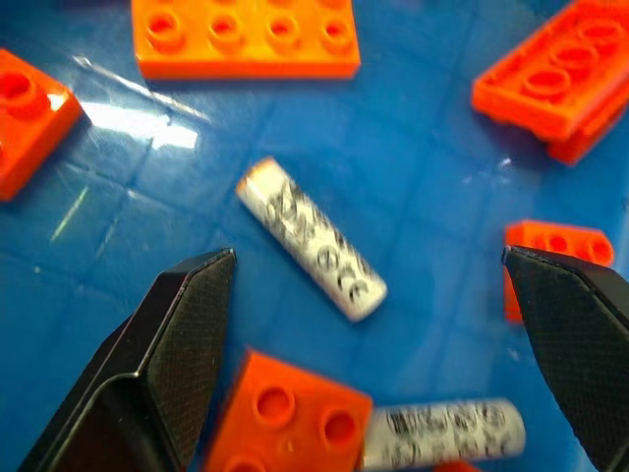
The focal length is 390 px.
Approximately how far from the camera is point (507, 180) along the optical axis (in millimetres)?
130

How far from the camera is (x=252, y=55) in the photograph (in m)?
0.107

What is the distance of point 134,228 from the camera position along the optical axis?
0.100 meters

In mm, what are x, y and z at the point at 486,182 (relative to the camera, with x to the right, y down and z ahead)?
(59, -18, 128)

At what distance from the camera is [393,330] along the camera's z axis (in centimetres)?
11.1

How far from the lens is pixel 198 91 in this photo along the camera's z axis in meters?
0.111

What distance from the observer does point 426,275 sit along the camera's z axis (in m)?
0.117

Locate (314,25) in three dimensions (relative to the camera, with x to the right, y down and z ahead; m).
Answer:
(0.001, -0.062, 0.113)

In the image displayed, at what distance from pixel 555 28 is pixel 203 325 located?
145mm

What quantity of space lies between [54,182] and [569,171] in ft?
0.527

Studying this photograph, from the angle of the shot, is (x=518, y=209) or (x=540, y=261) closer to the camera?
(x=540, y=261)

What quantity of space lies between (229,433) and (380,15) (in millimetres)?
134

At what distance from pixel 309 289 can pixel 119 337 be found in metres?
0.054

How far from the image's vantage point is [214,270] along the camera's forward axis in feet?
0.277

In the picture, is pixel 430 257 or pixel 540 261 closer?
pixel 540 261

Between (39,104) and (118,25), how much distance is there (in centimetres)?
3.5

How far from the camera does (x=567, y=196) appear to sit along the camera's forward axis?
0.133 metres

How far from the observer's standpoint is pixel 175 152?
107 millimetres

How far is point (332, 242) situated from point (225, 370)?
0.043 meters

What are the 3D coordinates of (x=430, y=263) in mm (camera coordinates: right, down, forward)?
(37, 8, 118)
